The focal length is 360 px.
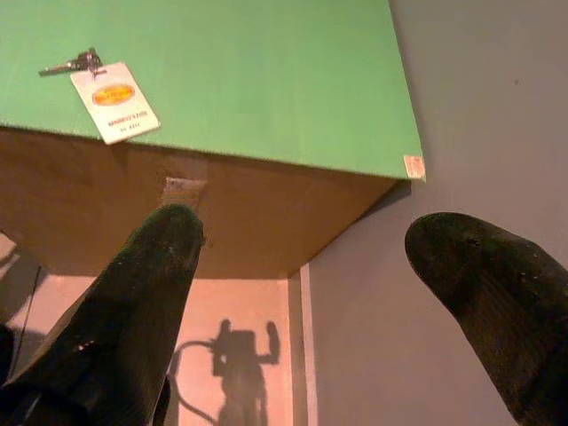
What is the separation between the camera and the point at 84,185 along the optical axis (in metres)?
0.383

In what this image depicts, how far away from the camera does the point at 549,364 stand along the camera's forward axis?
6.1 cm

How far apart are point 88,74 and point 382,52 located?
352 mm

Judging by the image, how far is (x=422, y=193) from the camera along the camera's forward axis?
1.356 feet

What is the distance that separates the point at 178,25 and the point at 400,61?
284 mm

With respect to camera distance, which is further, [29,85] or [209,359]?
[209,359]

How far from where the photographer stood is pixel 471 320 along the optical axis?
82 millimetres

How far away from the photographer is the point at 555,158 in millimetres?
265

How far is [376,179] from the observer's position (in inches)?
15.61

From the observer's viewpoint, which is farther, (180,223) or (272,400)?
(272,400)

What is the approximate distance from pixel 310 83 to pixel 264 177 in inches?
4.80

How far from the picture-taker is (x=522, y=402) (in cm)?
6.8

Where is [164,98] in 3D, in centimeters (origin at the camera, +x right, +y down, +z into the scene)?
(-11.6, -10.6, 34.1)

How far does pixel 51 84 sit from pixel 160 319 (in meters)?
0.334

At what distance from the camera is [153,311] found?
0.219 ft

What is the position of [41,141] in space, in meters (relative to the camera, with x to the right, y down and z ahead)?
(-0.215, -0.059, 0.310)

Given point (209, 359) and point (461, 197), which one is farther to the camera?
point (209, 359)

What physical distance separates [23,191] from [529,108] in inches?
19.78

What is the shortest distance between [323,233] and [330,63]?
0.257m

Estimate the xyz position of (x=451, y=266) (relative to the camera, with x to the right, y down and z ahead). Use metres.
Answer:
(0.039, 0.014, 0.084)

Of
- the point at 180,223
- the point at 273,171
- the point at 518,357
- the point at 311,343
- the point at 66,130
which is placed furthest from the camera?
the point at 311,343

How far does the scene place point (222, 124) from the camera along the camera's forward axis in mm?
346

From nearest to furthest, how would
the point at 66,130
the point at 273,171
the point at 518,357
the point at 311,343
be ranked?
1. the point at 518,357
2. the point at 66,130
3. the point at 273,171
4. the point at 311,343
